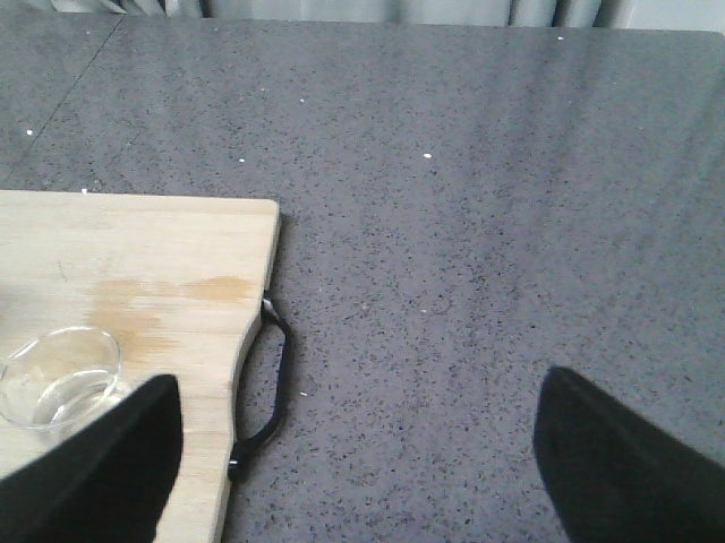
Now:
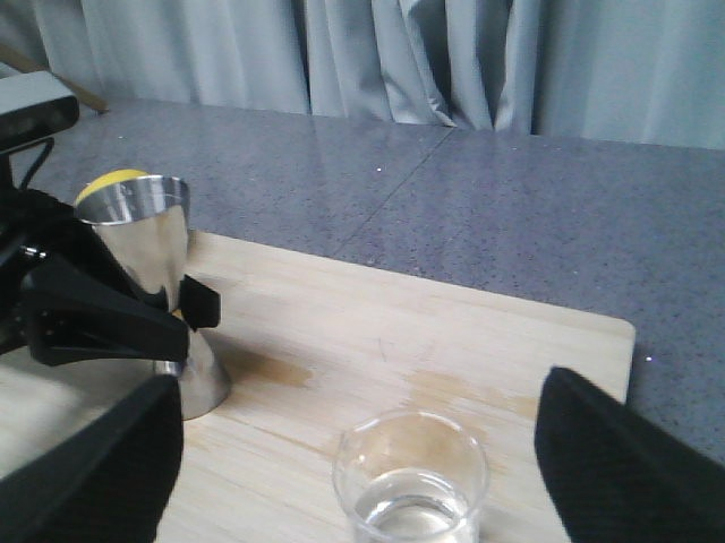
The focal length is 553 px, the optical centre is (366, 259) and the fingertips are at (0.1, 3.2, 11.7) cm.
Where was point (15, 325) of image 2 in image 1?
out of view
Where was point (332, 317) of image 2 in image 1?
[7, 251]
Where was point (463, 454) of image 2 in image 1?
[111, 348]
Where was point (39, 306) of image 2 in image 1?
out of view
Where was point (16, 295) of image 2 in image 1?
out of view
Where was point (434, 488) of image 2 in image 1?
[105, 377]
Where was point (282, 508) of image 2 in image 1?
out of view
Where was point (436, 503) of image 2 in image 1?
[110, 387]
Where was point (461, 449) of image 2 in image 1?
[110, 345]
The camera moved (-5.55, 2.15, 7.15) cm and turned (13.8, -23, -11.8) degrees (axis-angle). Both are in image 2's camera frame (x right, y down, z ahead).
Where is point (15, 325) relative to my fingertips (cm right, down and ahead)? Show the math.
Same point in image 1: out of view, so can't triangulate
Estimated depth ≈ 24.9 cm
Right of the camera ≈ -15.6 cm
Down from the camera ≈ 2.9 cm
Offset = (right, down, depth) − fingertips = (-15.6, 2.9, 24.9) − (0.1, 3.2, 11.7) = (-15.7, -0.3, 13.2) cm
Between the fingers? no
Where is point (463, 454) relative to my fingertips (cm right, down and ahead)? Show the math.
Same point in image 1: (111, 348)
Lens distortion: small
Without the rotation = (111, 348) rotated by (-13.8, 23, 11.8) degrees = (316, 446)
Shift in x = 316 − 463 = -147 px
Pixels from centre = 316 − 366 = -50 px
Depth = (focal length × move right − pixels from centre × move ahead) ÷ shift = (553 × (-5.55) − (-50) × 7.15) ÷ (-147) = (-3069.15 − (-357.5)) ÷ (-147) = -2711.65 ÷ (-147) = 18.4 cm
Right of the camera = (x − centre x) × depth ÷ focal length = (463 − 366) × 18.4 ÷ 553 = 3.2 cm
Down from the camera = (y − centre y) × depth ÷ focal length = (454 − 259) × 18.4 ÷ 553 = 6.5 cm
Offset = (right, down, depth) − fingertips = (3.2, 6.5, 18.4) − (0.1, 3.2, 11.7) = (3.1, 3.3, 6.7) cm
Between the fingers? no
